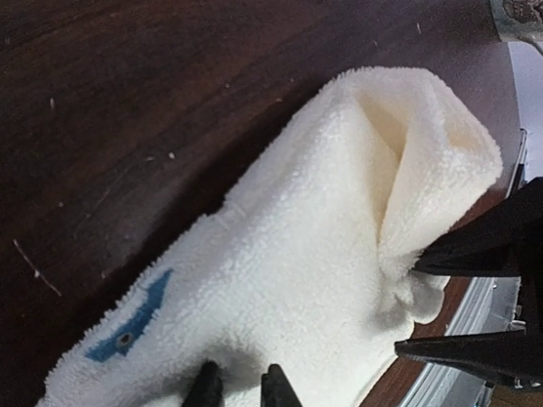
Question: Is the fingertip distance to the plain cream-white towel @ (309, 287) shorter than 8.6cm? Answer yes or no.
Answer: Yes

